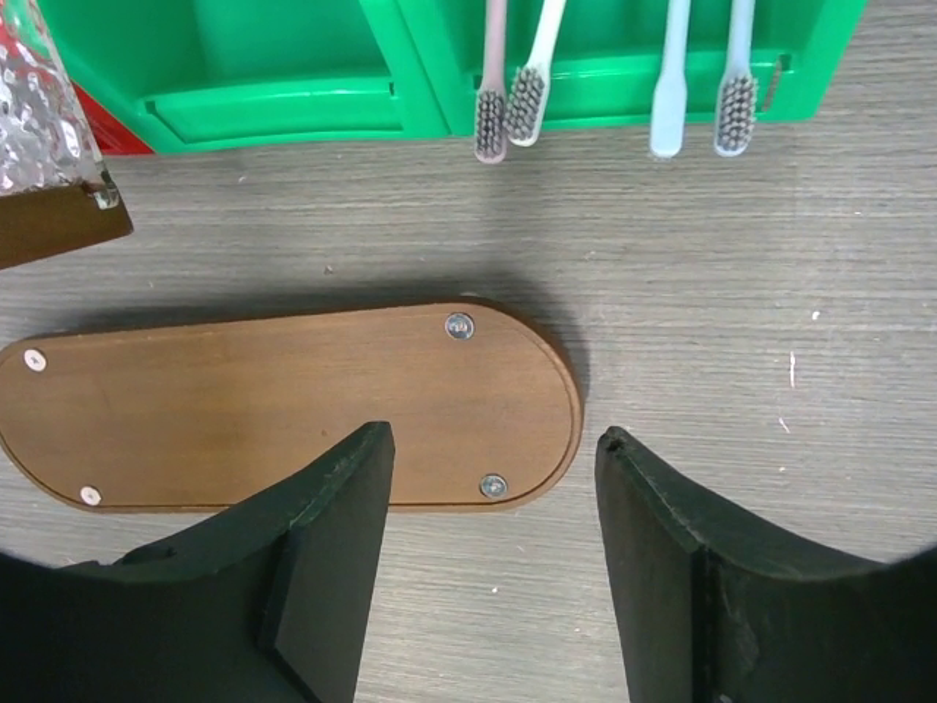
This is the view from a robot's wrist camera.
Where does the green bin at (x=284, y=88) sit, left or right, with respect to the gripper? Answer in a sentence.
Measured against the claw, the green bin at (x=284, y=88) lies left.

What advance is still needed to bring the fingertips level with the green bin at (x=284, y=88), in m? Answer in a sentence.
The approach depth from the fingertips to the green bin at (x=284, y=88) is about 0.130 metres.

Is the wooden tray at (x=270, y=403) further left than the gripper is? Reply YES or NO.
YES

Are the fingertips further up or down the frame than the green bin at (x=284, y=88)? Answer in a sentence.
The fingertips are further down in the frame.

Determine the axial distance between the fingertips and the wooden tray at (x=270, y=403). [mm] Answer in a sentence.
Counting only the direction the gripper points, the wooden tray at (x=270, y=403) is ahead of the jaw tips by 89 millimetres.

